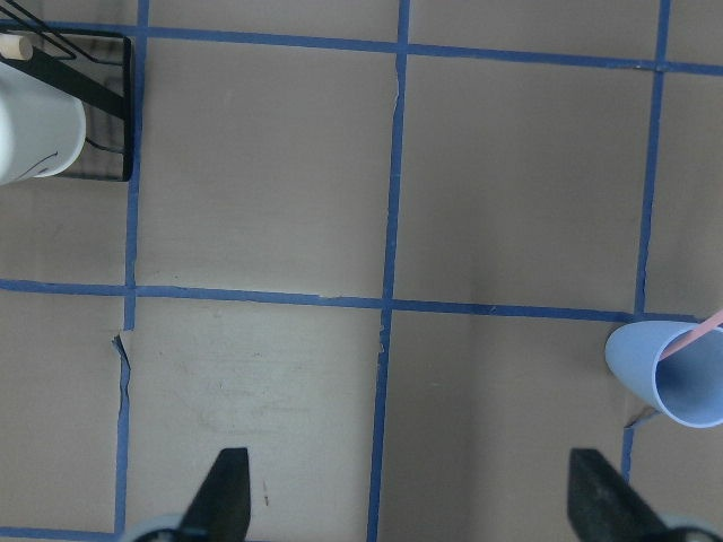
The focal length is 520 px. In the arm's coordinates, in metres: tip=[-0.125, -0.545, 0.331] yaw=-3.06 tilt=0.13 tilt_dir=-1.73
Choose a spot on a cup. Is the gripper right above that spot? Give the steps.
Cup: at (681, 384)
Where the gripper would land: (370, 337)
Offset right in the image ≈ 0.276 m
Offset up in the image ≈ -0.044 m
Image right, in the arm's axes = (cos(yaw), sin(yaw)) = (cos(-3.06), sin(-3.06)) = (-0.997, -0.082)
Image up, in the arm's axes = (-sin(yaw), cos(yaw)) = (0.082, -0.997)
Move = offset right × image right + offset up × image up = 0.276 × (-0.997, -0.082) + (-0.044) × (0.082, -0.997) = (-0.279, 0.021) m
Goal = tip + move = (-0.125, -0.545) + (-0.279, 0.021) = (-0.404, -0.524) m
Distance to move = √((-0.279)² + 0.021²) = 0.280 m
Lined up (within 0.02 m)? 0.280 ≥ 0.02, so no
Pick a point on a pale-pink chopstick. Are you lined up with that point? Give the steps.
Pale-pink chopstick: at (694, 335)
Where the gripper would land: (370, 337)
Offset right in the image ≈ 0.247 m
Offset up in the image ≈ 0.007 m
Image right, in the arm's axes = (cos(yaw), sin(yaw)) = (cos(-3.06), sin(-3.06)) = (-0.997, -0.082)
Image up, in the arm's axes = (-sin(yaw), cos(yaw)) = (0.082, -0.997)
Move = offset right × image right + offset up × image up = 0.247 × (-0.997, -0.082) + 0.007 × (0.082, -0.997) = (-0.246, -0.027) m
Goal = tip + move = (-0.125, -0.545) + (-0.246, -0.027) = (-0.371, -0.572) m
Distance to move = √((-0.246)² + (-0.027)²) = 0.247 m
Lined up (within 0.02 m)? 0.247 ≥ 0.02, so no
